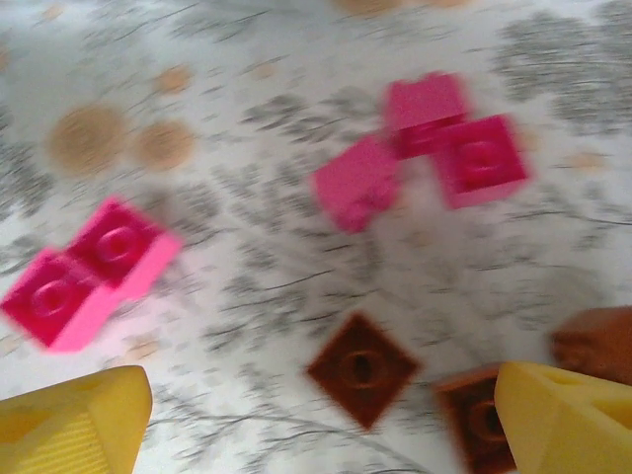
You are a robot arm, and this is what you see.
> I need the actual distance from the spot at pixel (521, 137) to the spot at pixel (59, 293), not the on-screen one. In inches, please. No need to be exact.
Straight line: 9 in.
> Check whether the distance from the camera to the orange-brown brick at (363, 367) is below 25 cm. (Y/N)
Y.
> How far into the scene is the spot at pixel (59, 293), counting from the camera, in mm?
Approximately 154 mm.
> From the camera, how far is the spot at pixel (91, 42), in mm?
The camera is 213 mm from the spot at pixel (91, 42).
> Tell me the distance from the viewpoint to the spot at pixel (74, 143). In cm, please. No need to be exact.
That's 20 cm.
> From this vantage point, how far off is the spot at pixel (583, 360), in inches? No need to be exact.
6 in from the camera.
